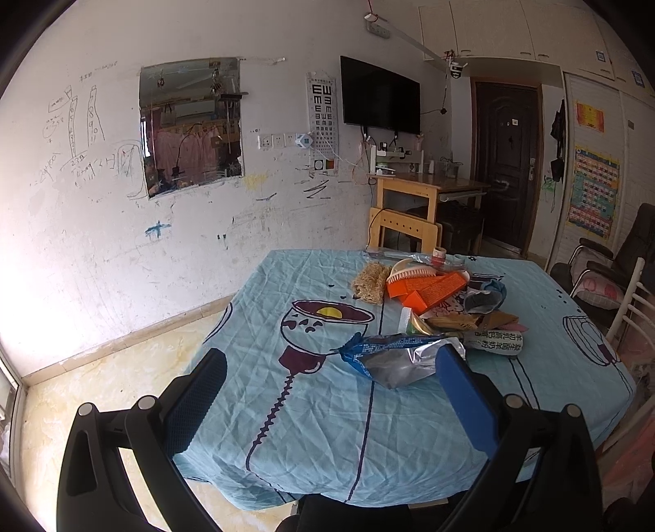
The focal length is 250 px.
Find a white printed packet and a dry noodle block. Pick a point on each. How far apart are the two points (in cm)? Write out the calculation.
White printed packet: pixel (497, 343), depth ~ 21.8 cm
Dry noodle block: pixel (370, 282), depth ~ 32.9 cm
Offset across the image ~ 13.9 cm
Depth offset = 32.9 - 21.8 = 11.1 cm
Total distance = sqrt(offset across the image**2 + depth offset**2) = sqrt(13.9**2 + 11.1**2) = 17.8 cm
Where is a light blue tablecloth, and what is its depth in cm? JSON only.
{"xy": [310, 409], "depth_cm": 19.6}
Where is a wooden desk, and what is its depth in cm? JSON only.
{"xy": [432, 204], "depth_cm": 158.4}
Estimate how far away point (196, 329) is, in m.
1.408
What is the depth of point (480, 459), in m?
0.133
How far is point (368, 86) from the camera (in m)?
1.500
